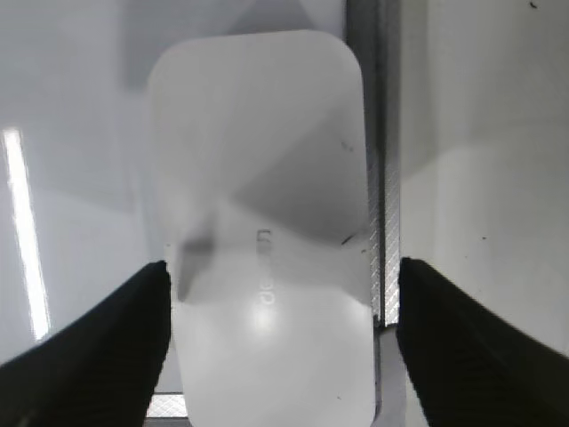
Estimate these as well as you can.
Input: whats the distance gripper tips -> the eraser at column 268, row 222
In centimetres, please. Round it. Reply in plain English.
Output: The separation between the fingertips and the eraser at column 268, row 222 measures 2 cm.
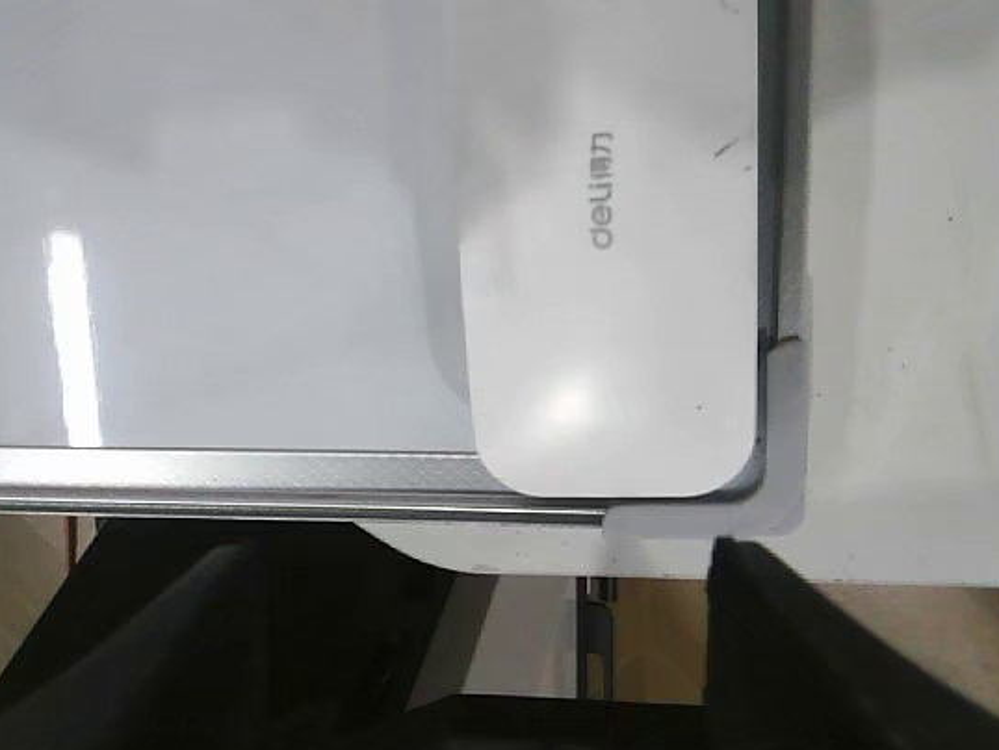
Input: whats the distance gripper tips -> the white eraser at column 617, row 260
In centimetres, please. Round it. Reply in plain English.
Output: The separation between the fingertips and the white eraser at column 617, row 260 measures 9 cm.
